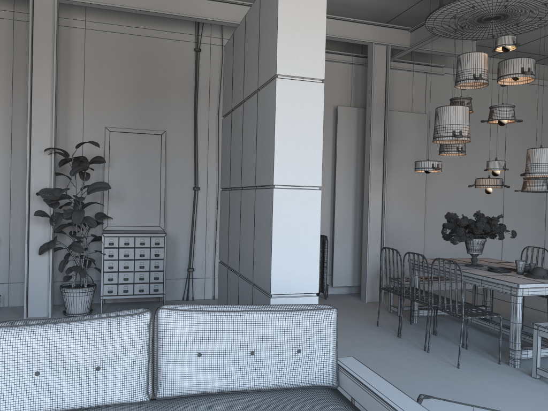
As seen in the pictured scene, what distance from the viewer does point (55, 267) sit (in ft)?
21.1

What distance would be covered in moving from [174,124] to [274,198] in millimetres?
3785

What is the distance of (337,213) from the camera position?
7.47 metres

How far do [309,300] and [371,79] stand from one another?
4.45 m

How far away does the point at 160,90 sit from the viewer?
6.79m

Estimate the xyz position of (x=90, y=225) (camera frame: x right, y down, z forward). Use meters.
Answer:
(-2.24, 0.25, 5.80)

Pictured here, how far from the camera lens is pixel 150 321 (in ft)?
7.75

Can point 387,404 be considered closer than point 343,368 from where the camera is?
Yes

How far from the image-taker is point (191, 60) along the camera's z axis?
22.7 feet

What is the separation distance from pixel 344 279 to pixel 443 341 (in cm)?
247

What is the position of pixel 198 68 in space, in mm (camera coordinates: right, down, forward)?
(-1099, -1992, 6888)

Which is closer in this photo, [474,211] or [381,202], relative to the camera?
[381,202]

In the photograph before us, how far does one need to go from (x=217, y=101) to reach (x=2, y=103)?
9.32 ft

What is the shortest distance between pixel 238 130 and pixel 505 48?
291 centimetres

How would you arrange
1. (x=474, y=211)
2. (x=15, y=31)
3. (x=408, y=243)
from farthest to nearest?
(x=474, y=211) → (x=408, y=243) → (x=15, y=31)

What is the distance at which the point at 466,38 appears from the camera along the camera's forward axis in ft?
20.2

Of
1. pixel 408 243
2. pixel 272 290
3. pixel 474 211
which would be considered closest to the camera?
pixel 272 290

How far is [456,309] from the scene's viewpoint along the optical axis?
176 inches

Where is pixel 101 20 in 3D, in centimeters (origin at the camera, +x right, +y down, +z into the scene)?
(-237, -255, 653)

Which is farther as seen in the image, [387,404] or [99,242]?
[99,242]

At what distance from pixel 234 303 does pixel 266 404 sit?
92.9 inches

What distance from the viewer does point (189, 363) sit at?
240cm

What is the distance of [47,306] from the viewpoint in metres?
5.81
